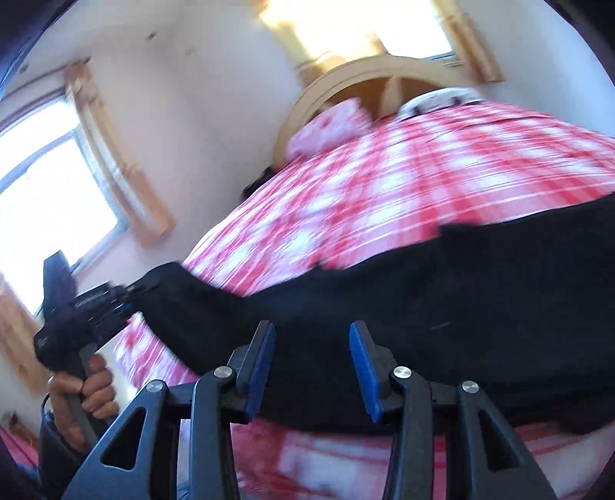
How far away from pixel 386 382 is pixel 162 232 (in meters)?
1.626

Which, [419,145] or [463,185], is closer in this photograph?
[463,185]

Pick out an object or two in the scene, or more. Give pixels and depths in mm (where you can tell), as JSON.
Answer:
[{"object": "red plaid bed", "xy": [404, 173], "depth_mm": 438}, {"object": "black pants", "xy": [441, 292]}]

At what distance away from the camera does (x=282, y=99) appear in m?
1.591

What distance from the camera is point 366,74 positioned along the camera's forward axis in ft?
4.109

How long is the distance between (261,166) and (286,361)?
213.3cm

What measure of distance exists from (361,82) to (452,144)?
1.320 m

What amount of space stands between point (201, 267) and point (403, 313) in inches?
22.13

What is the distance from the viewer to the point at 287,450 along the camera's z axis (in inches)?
5.45

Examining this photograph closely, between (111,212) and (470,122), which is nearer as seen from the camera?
(470,122)

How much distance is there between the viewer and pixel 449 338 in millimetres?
119

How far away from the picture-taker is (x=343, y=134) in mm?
1165

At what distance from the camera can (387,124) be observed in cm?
115.4

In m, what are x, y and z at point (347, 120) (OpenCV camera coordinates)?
(0.212, -0.814, 1.143)

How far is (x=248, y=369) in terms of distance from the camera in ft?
0.260

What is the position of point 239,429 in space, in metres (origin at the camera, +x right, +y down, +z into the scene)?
(-0.065, 0.153, 0.173)

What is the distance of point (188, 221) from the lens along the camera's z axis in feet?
5.524

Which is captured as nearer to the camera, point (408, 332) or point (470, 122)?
point (408, 332)
